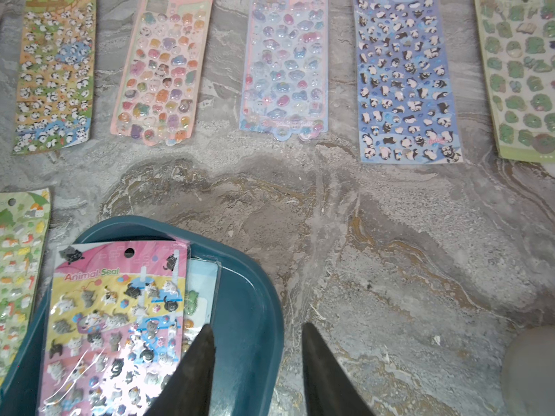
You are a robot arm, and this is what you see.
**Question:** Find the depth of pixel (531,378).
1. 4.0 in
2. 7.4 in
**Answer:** 2

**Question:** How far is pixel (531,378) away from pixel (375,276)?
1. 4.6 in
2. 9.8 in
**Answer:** 1

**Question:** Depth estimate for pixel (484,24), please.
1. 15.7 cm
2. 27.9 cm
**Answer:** 2

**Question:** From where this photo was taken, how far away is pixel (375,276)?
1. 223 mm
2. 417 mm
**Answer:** 1

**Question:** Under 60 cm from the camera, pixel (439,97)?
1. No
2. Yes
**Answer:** 2

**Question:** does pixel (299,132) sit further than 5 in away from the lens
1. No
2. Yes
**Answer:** 2

